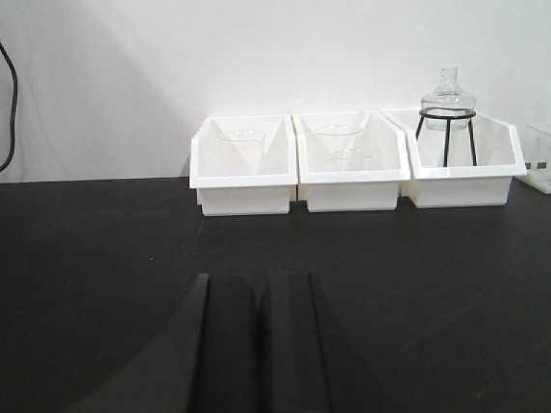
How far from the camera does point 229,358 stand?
0.09 m

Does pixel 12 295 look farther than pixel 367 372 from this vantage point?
Yes

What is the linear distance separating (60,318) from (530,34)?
836 millimetres

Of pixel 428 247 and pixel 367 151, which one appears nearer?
pixel 428 247

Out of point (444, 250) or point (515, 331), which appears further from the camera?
point (444, 250)

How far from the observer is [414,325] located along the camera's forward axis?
1.451ft

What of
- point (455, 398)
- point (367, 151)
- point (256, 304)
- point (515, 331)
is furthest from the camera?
point (367, 151)

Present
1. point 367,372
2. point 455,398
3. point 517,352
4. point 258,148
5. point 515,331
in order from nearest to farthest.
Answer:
point 367,372, point 455,398, point 517,352, point 515,331, point 258,148

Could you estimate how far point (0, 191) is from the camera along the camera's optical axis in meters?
0.84

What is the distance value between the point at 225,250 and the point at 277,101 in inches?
14.07

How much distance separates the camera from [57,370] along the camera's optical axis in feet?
1.30

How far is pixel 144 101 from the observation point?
32.95 inches

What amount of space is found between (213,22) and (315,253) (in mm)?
451

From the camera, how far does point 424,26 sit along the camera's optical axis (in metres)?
0.80

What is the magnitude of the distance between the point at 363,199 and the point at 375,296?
0.23 m

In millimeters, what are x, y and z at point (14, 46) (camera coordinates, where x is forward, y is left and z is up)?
(795, 448, 276)

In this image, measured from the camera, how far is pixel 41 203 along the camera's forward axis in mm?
780

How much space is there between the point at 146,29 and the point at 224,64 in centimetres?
14.3

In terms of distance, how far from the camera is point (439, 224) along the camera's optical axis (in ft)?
2.13

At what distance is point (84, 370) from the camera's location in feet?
1.29

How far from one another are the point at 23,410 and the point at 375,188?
1.630 ft

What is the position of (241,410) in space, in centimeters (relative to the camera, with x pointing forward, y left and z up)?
(7.4, 0.5, -3.1)

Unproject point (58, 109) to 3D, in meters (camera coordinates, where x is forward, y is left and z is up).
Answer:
(0.838, 0.391, 0.174)
